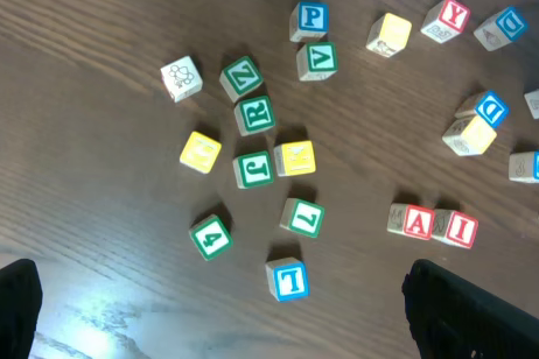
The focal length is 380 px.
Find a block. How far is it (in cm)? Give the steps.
Position in the image: (386, 39)
Edge pixels: (371, 28), (406, 42)
Size in pixels = √((406 − 371)² + (42 − 28)²) = 38 px
True size ≈ 3.8 cm
Depth = focal length × true size / size in pixels = 380 × 3.8 / 38 = 38.0 cm
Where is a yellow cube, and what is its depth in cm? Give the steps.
Position in the image: (202, 148)
Edge pixels: (192, 168), (207, 138)
Size in pixels = √((207 − 192)² + (168 − 138)²) = 34 px
True size ≈ 3.1 cm
Depth = focal length × true size / size in pixels = 380 × 3.1 / 34 = 34.6 cm
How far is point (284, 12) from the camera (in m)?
0.407
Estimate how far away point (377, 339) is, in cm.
38.2
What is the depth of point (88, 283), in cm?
35.6
